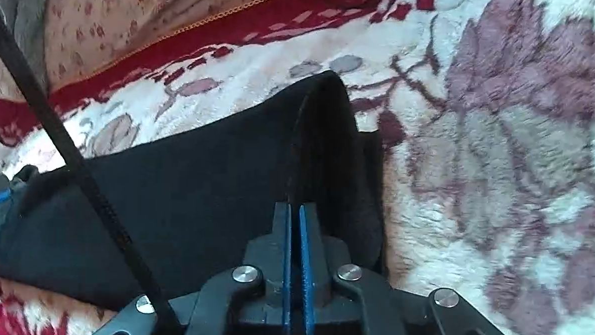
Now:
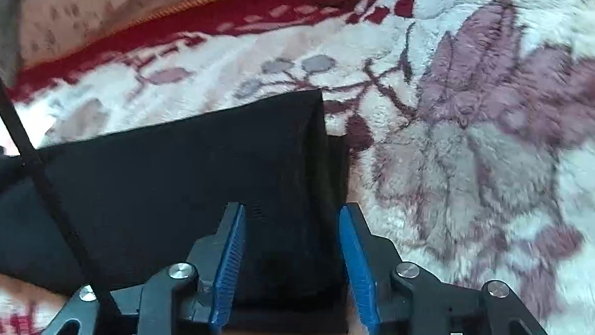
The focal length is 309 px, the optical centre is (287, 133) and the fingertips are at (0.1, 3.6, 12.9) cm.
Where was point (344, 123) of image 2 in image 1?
[375, 119]
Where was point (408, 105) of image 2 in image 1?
[438, 97]
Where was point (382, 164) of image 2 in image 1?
[416, 158]
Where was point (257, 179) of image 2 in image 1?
[292, 178]
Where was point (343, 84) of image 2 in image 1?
[372, 81]
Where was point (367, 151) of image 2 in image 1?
[400, 146]
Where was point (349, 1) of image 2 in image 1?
[372, 0]
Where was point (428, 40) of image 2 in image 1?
[452, 30]
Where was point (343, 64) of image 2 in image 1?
[371, 63]
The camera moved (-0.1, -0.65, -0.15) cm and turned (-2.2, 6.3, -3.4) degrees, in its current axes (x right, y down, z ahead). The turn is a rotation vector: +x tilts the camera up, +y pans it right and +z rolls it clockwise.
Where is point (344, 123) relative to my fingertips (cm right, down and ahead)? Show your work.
In image 1: (375, 119)
Lens distortion: too large to triangulate
Depth ≈ 18.7 cm
Right of the camera = (x - centre x) × depth / focal length = (344 - 287) × 18.7 / 309 = 3.4 cm
Down from the camera = (y - centre y) × depth / focal length = (123 - 133) × 18.7 / 309 = -0.6 cm
From the fingertips = (right, down, depth) - fingertips = (3.4, -0.6, 18.7) - (0.1, 3.6, 12.9) = (3.3, -4.2, 5.8) cm
Would closing now pinch that exact spot? no
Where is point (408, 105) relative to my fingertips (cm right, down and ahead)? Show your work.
In image 1: (438, 97)
Lens distortion: too large to triangulate
Depth ≈ 18.4 cm
Right of the camera ≈ 7.6 cm
Down from the camera ≈ -1.8 cm
From the fingertips = (right, down, depth) - fingertips = (7.6, -1.8, 18.4) - (0.1, 3.6, 12.9) = (7.5, -5.4, 5.5) cm
Would closing now pinch that exact spot? no
